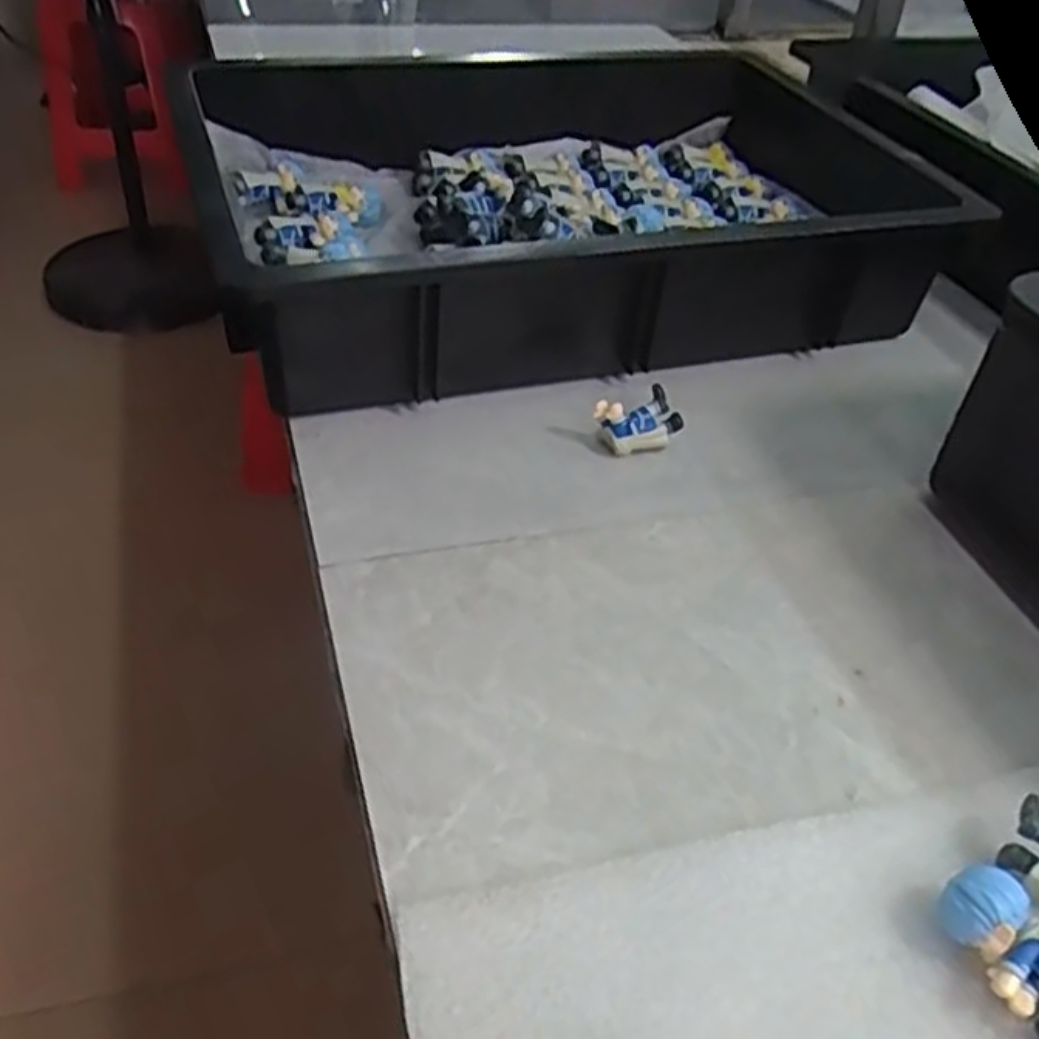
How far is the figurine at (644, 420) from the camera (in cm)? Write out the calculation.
Edges: (599, 438), (679, 412)
Actual size ≈ 4.5 cm
Apparent size = √((679 − 599)² + (438 − 412)²) = 84 px
Focal length ≈ 980 px
Depth = focal length × actual size / apparent size = 980 × 4.5 / 84 = 52.5 cm
